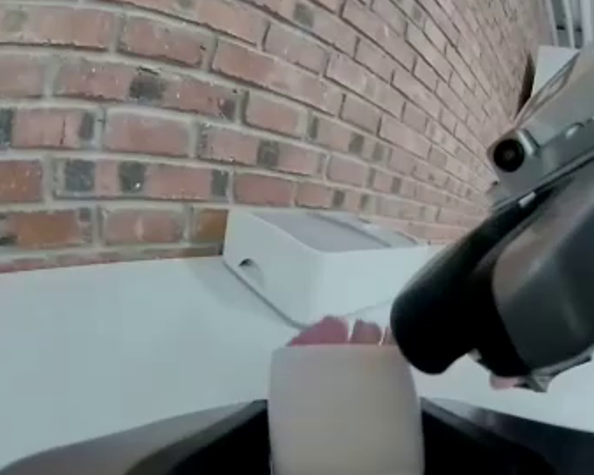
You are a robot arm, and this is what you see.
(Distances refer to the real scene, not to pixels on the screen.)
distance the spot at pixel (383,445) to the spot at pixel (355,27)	59.8 centimeters
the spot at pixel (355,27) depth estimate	43.3 centimeters
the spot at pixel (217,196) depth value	40.2 centimeters
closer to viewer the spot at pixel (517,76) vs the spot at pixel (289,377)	The spot at pixel (289,377)
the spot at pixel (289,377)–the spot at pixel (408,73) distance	69.3 centimeters
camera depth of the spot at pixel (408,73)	54.9 centimeters
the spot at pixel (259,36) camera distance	35.4 centimeters
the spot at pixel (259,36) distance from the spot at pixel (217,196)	24.5 centimeters
